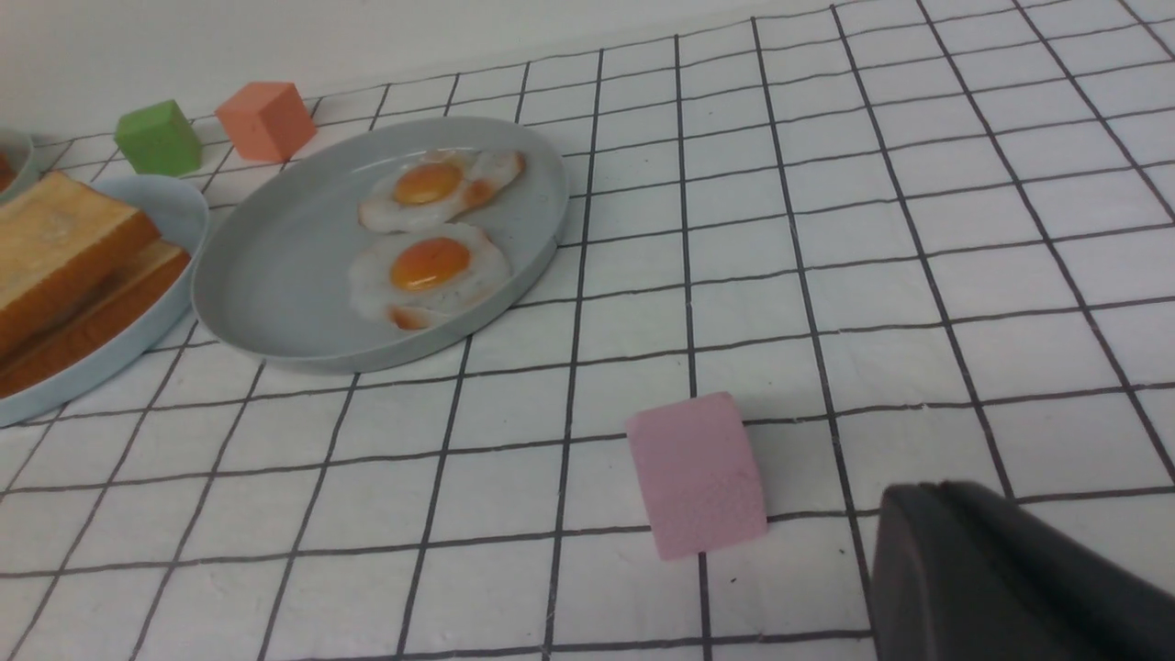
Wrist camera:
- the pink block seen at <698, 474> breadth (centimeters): 3.5
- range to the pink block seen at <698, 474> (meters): 0.244
